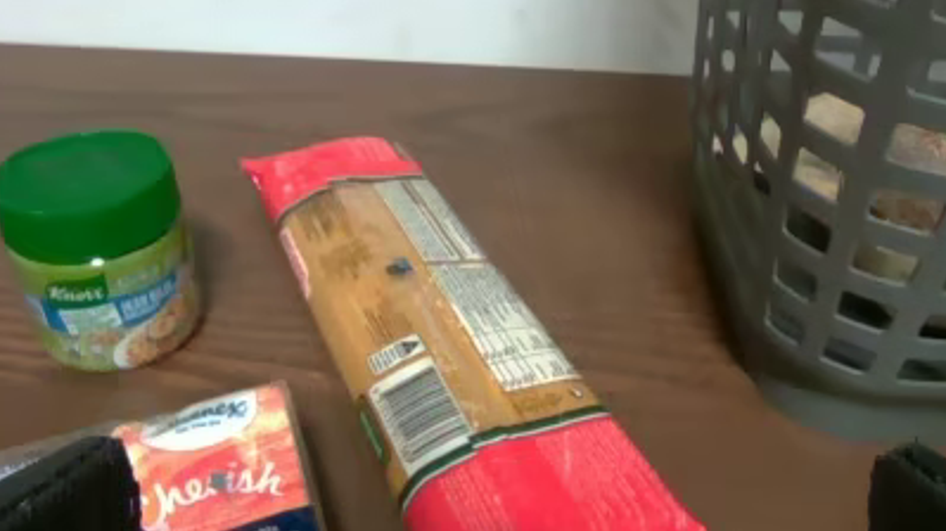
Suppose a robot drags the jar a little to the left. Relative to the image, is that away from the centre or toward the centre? away from the centre
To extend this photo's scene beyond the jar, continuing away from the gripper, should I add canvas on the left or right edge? left
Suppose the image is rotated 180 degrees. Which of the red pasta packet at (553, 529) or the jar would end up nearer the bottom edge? the jar
